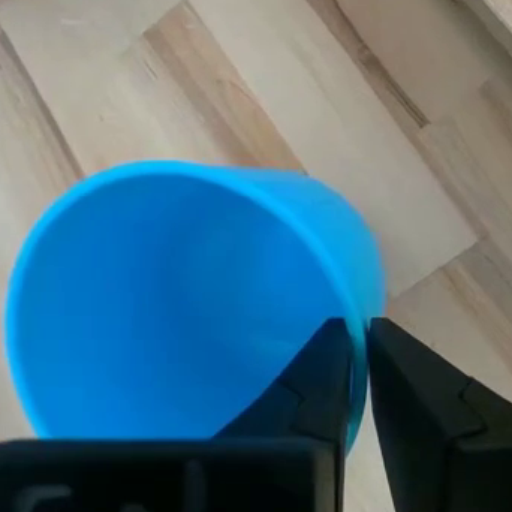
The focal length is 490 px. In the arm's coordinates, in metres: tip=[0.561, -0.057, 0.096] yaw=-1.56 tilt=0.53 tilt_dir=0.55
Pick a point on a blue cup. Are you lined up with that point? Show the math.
Blue cup: at (190, 264)
Spot straight below the gripper: (412, 318)
Offset right in the picture ≈ -0.068 m
Offset up in the picture ≈ 0.020 m
Picture right, in the arm's axes = (cos(yaw), sin(yaw)) = (cos(-1.56), sin(-1.56)) = (0.011, -1.000)
Picture up, in the arm's axes = (-sin(yaw), cos(yaw)) = (1.000, 0.011)
Move = offset right × picture right + offset up × picture up = -0.068 × (0.011, -1.000) + 0.020 × (1.000, 0.011) = (0.019, 0.068) m
Goal = tip + move = (0.561, -0.057) + (0.019, 0.068) = (0.580, 0.011) m
Distance to move = √(0.019² + 0.068²) = 0.071 m
Lined up (within 0.02 m)? 0.071 ≥ 0.02, so no
